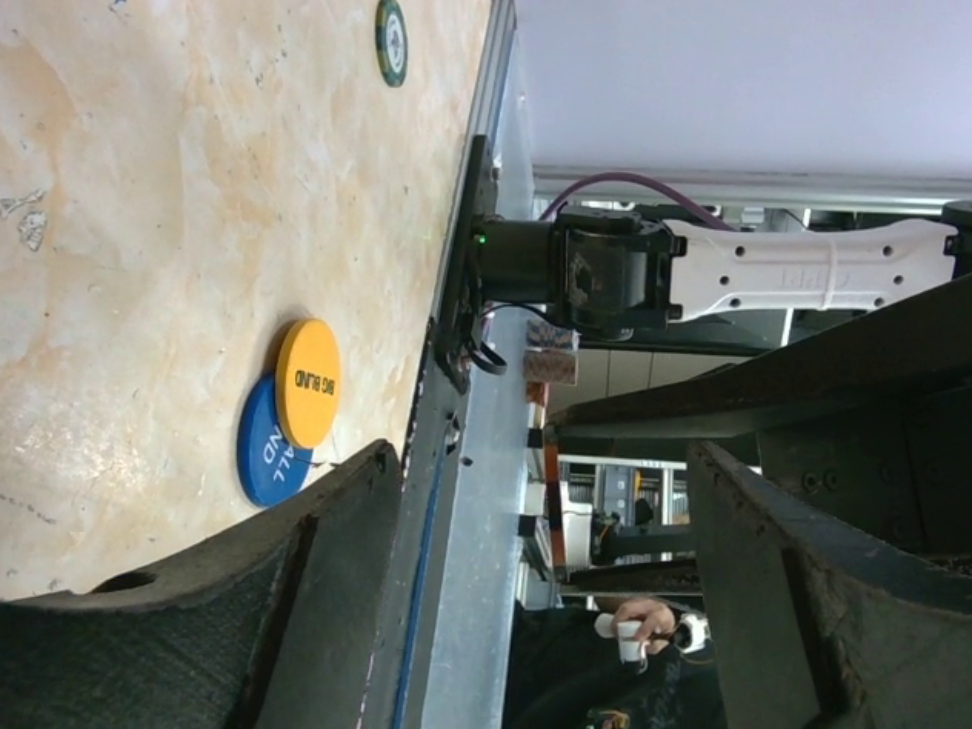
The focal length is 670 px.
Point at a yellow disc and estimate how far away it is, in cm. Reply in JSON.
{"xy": [311, 388], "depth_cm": 24.1}
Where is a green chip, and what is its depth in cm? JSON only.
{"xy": [392, 34], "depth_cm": 32.0}
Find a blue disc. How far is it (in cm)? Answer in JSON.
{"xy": [274, 465], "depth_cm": 22.6}
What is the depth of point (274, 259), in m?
0.226
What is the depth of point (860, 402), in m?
0.161
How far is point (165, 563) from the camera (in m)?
0.080
